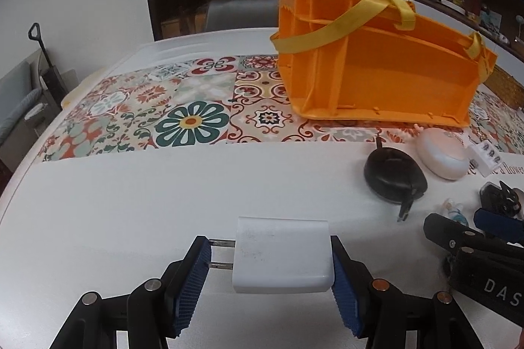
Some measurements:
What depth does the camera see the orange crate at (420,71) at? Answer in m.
0.202 m

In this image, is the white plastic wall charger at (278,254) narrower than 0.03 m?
no

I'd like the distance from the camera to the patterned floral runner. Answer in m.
0.293 m

